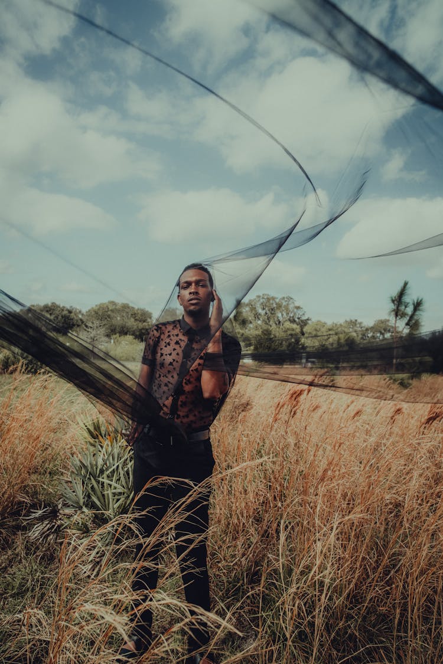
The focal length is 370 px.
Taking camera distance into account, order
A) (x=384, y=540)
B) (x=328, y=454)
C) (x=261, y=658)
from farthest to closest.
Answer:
(x=328, y=454)
(x=384, y=540)
(x=261, y=658)

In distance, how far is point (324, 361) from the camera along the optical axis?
1371mm

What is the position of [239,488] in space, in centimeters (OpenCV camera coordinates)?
(13, 110, 259)

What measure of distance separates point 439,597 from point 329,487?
715 millimetres

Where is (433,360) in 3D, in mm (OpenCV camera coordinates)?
(661, 88, 1149)

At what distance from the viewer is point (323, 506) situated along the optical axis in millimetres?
2111

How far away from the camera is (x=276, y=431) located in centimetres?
362

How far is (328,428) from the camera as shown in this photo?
352 centimetres

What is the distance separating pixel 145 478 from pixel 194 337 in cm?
75

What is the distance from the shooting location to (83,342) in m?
1.29

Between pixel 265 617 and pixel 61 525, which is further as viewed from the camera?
pixel 61 525

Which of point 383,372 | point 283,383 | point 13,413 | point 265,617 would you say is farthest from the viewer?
point 283,383

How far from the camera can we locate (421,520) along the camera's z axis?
2312 mm

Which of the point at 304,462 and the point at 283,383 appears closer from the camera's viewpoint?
the point at 304,462

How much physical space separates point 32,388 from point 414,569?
3.88m

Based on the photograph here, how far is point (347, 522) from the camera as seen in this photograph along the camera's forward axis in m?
2.03

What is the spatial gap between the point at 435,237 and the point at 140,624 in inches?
80.1

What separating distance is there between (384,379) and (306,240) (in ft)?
1.88

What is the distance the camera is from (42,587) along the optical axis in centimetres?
235

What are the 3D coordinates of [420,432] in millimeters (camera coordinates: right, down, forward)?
(1842, 936, 3422)

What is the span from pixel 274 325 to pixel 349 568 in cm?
156

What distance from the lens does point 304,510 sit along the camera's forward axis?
2289 mm

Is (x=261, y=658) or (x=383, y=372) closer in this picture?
(x=383, y=372)
